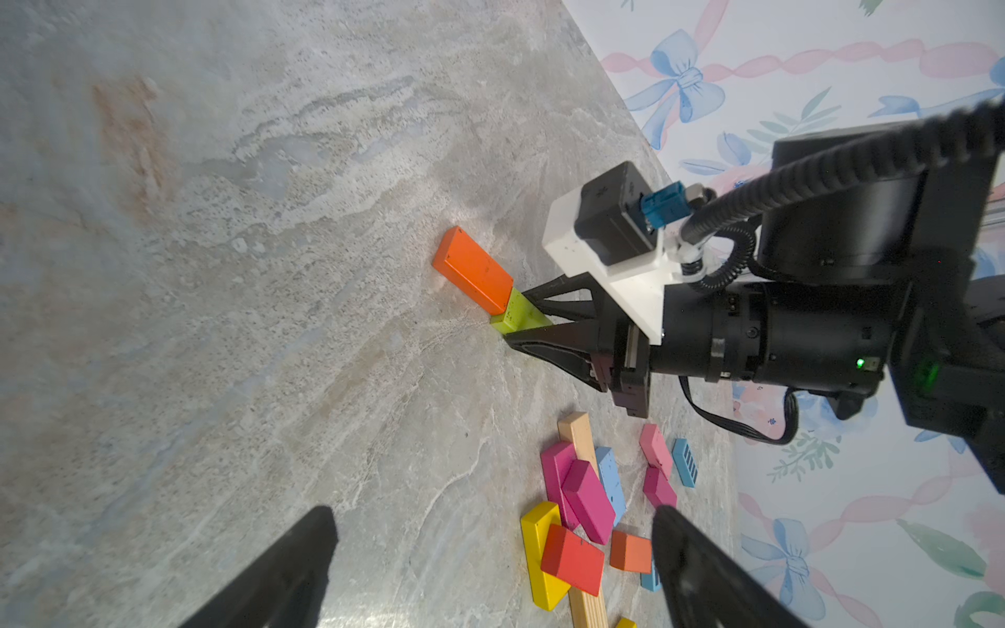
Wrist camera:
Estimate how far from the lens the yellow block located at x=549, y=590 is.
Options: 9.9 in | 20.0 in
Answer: 9.9 in
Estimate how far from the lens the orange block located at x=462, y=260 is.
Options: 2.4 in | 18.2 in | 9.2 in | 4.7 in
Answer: 9.2 in
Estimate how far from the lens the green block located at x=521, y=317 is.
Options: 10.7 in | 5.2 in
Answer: 10.7 in
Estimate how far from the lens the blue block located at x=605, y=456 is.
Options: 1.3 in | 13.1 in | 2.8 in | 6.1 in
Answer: 13.1 in
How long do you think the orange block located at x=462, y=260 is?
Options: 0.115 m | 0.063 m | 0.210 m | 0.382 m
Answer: 0.063 m
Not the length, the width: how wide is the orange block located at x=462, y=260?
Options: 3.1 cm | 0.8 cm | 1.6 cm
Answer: 3.1 cm
